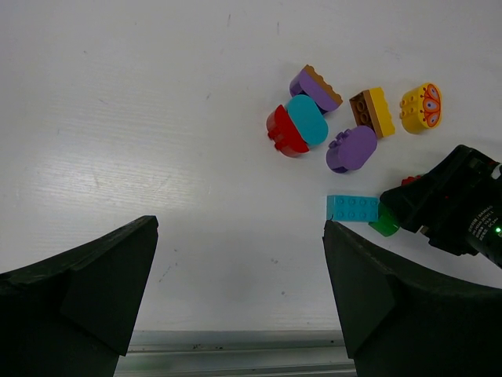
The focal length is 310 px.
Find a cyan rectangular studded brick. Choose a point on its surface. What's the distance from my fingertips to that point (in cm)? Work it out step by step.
Where the fingertips would meet: pixel (238, 225), depth ≈ 14.9 cm
Cyan rectangular studded brick: pixel (343, 207), depth ≈ 38.0 cm
Ahead = object depth - fingertip depth = 38.0 - 14.9 = 23.1 cm
Right of the fingertips ≈ 12.1 cm
Down from the fingertips ≈ 0.4 cm
Distance = √(ahead² + right² + down²) = √(23.1² + 12.1² + 0.4²) = 26.1 cm
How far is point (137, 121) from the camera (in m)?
0.34
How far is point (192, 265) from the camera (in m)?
0.35
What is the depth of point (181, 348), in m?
0.35
